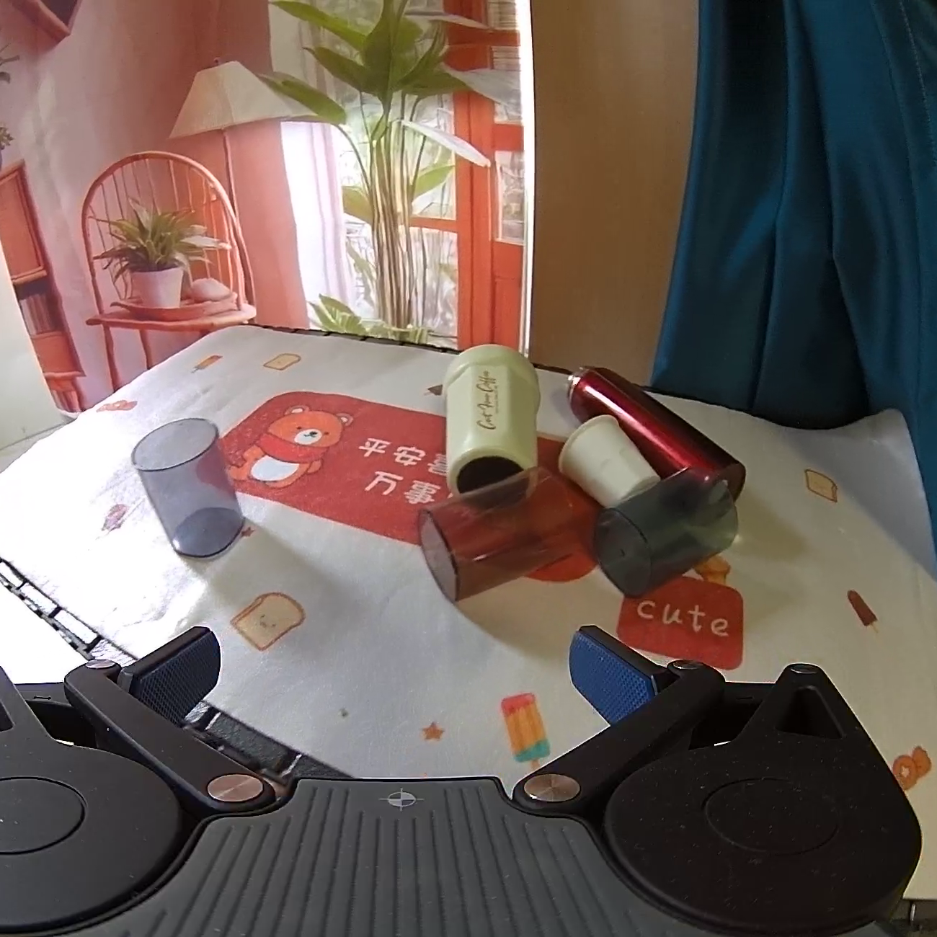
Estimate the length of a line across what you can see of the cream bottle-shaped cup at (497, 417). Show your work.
Real size ≈ 7.0 cm
Edge pixels: (446, 420), (535, 416)
Apparent size = √((535 - 446)² + (420 - 416)²) = 89 px
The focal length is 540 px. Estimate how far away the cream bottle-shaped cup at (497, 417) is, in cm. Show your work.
Depth = focal length · real size / apparent size = 540 · 7.0 / 89 = 42.5 cm
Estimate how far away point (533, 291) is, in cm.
75.1
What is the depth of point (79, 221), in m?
0.838
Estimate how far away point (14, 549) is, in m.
0.401
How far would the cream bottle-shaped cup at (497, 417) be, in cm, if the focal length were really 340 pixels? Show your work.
Depth = focal length · real size / apparent size = 340 · 7.0 / 89 = 26.7 cm
